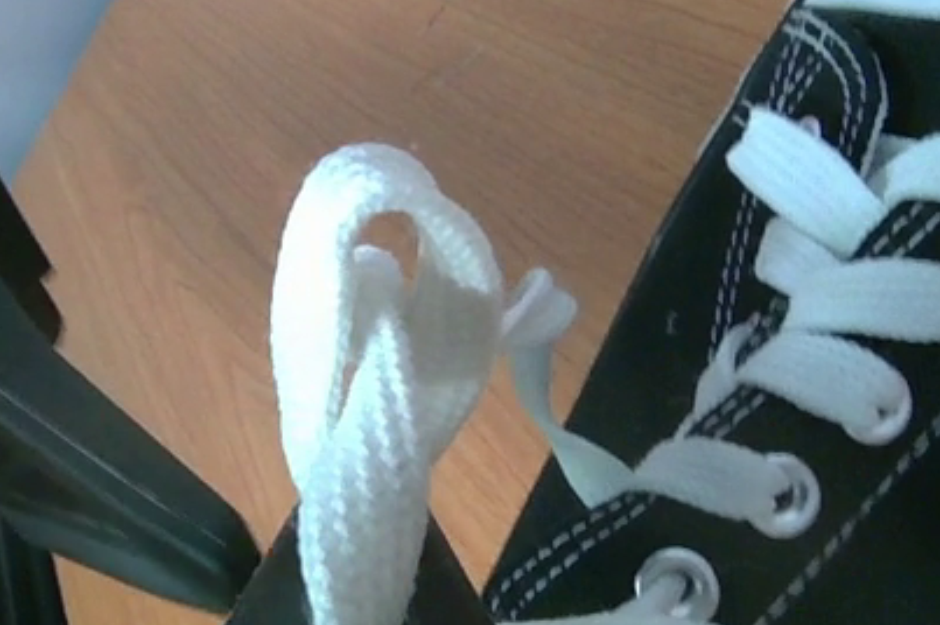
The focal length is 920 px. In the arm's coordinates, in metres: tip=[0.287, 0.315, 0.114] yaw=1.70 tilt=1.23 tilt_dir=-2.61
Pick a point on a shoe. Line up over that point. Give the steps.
Shoe: pixel (843, 383)
Going straight down, the gripper lands at: (597, 604)
Gap right in the picture ≈ 0.034 m
Gap up in the picture ≈ 0.023 m
Picture right, in the arm's axes = (cos(yaw), sin(yaw)) = (cos(1.70), sin(1.70)) = (-0.129, 0.992)
Picture up, in the arm's axes = (-sin(yaw), cos(yaw)) = (-0.992, -0.129)
Move = gap right × picture right + gap up × picture up = 0.034 × (-0.129, 0.992) + 0.023 × (-0.992, -0.129) = (-0.027, 0.031) m
Goal = tip + move = (0.287, 0.315) + (-0.027, 0.031) = (0.260, 0.346) m
Distance to move = √((-0.027)² + 0.031²) = 0.041 m
Lined up already (within 0.02 m)? 0.041 ≥ 0.02, so no
